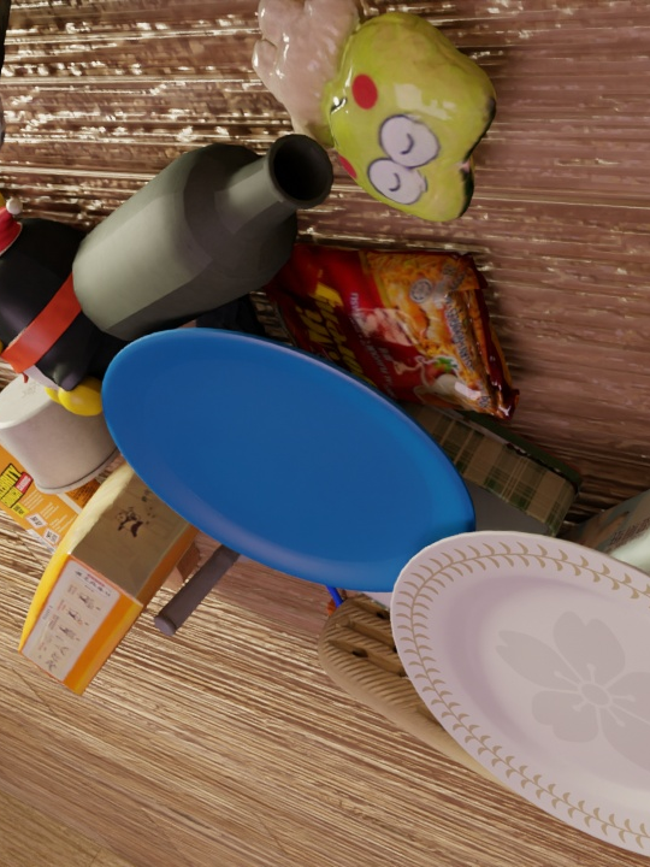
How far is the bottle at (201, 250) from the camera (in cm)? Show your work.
Edge pixels: (75, 295), (333, 165)
Actual span ≈ 14.2 cm
Apparent span = √((333 − 75)² + (295 − 165)²) = 289 px
Focal length ≈ 1100 px
Distance from the camera = focal length × actual span ÷ apparent span = 1100 × 14.2 ÷ 289 = 54.0 cm
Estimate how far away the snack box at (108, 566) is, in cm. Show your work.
Edge pixels: (159, 498), (35, 664)
Actual span ≈ 15.6 cm
Apparent span = √((159 − 35)² + (664 − 498)²) = 207 px
Distance from the camera = focal length × actual span ÷ apparent span = 1100 × 15.6 ÷ 207 = 82.9 cm
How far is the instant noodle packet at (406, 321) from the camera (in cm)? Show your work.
Edge pixels: (265, 293), (497, 340)
Actual span ≈ 12.1 cm
Apparent span = √((497 − 265)² + (340 − 293)²) = 237 px
Distance from the camera = focal length × actual span ÷ apparent span = 1100 × 12.1 ÷ 237 = 56.2 cm
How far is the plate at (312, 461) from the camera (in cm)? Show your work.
Edge pixels: (117, 353), (449, 537)
Actual span ≈ 21.4 cm
Apparent span = √((449 − 117)² + (537 − 353)²) = 380 px
Distance from the camera = focal length × actual span ÷ apparent span = 1100 × 21.4 ÷ 380 = 61.9 cm
